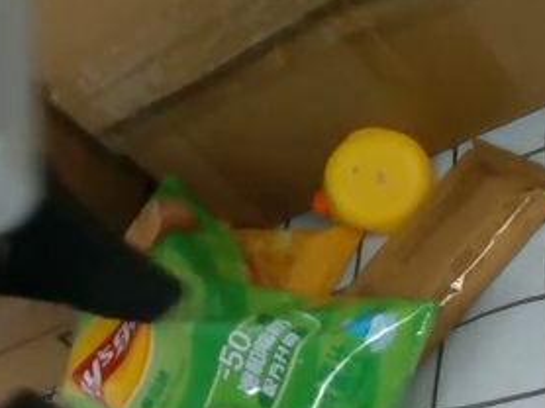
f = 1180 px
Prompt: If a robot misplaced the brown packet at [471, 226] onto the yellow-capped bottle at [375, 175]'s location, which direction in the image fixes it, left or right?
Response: Right.

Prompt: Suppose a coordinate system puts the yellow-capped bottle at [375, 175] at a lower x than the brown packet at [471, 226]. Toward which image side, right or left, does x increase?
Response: Right.

